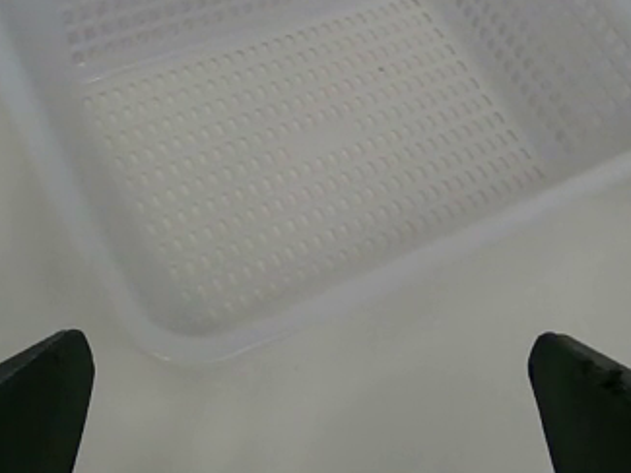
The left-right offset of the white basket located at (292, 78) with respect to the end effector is 2.4 cm to the left.
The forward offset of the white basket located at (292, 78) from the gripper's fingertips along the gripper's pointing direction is 33.5 cm.
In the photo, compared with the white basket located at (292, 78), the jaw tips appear lower.
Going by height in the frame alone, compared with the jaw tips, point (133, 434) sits lower.
